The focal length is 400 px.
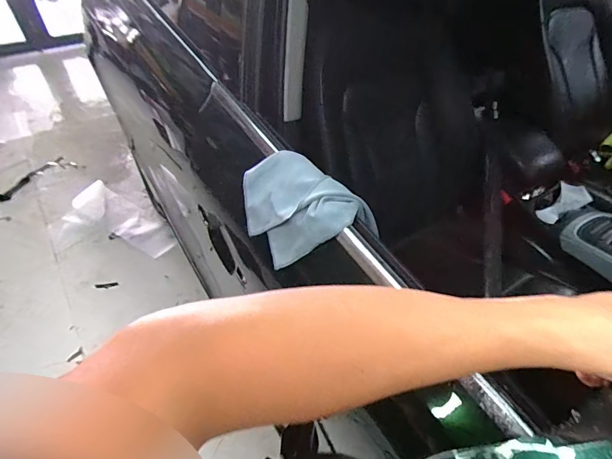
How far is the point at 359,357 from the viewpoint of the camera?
0.617ft

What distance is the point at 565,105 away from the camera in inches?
45.75

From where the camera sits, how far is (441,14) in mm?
1045

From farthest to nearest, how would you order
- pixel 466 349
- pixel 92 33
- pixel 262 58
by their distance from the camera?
pixel 92 33
pixel 262 58
pixel 466 349

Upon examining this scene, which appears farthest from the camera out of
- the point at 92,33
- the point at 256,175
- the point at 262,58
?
the point at 92,33

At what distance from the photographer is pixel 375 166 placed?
1.08m

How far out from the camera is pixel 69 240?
190.5cm

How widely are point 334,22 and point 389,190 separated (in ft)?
1.51

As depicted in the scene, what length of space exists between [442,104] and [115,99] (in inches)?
42.34

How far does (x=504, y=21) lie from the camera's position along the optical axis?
3.566ft

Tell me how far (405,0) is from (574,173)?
735 mm

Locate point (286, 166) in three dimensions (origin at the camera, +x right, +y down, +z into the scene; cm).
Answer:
(-2.6, -8.9, 55.9)

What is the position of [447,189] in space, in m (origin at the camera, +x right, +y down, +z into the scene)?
(0.436, -0.124, 1.185)

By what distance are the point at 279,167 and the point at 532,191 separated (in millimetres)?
911

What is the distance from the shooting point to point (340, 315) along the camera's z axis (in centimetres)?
18.9

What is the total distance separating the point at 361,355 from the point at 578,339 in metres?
0.10

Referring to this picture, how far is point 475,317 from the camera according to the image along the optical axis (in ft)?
0.63

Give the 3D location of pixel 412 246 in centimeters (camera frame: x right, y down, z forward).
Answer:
(33.2, 5.3, 121.1)

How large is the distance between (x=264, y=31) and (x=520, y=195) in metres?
0.88

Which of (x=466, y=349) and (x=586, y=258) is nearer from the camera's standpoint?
(x=466, y=349)

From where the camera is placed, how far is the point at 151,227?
82.29 inches

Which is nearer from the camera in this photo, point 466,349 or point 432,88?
point 466,349

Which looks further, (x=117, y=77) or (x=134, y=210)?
(x=134, y=210)
